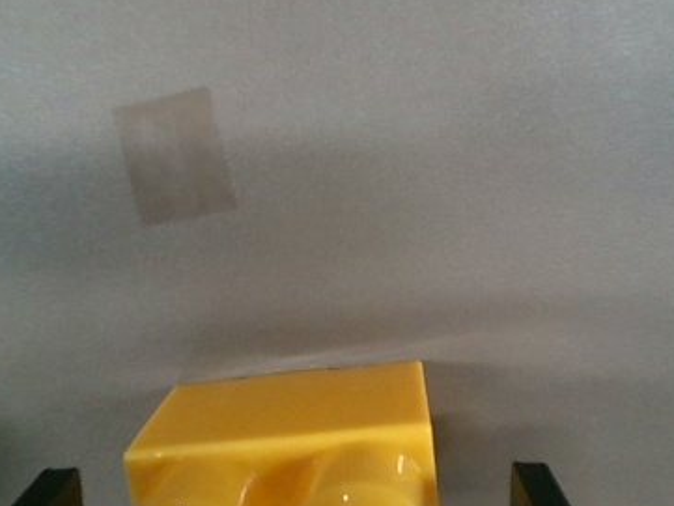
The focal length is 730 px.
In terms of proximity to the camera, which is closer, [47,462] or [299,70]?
[299,70]

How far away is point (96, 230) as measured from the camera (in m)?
0.178

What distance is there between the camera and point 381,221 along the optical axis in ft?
0.573

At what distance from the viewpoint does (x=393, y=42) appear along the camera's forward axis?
16.6 centimetres

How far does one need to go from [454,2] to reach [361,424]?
9.6 cm

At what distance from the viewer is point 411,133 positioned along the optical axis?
170 mm

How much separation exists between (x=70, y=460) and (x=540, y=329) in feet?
0.409

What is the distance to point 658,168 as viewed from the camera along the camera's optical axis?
0.554 ft

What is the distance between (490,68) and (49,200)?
111 mm

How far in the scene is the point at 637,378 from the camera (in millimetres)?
179

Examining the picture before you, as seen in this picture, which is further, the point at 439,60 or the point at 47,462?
the point at 47,462

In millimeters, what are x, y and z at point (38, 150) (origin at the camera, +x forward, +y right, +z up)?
(175, -73, 25)

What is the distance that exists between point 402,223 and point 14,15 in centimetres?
10.5

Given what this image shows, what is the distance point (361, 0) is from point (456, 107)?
0.033m

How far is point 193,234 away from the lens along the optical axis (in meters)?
0.178

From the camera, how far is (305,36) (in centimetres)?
16.7

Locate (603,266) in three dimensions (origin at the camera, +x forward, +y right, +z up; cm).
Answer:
(17.4, 6.4, -0.3)

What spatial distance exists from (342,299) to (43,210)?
7.7 centimetres

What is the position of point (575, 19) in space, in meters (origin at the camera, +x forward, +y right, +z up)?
(0.163, 0.055, 0.054)

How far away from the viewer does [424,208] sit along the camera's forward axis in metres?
0.173
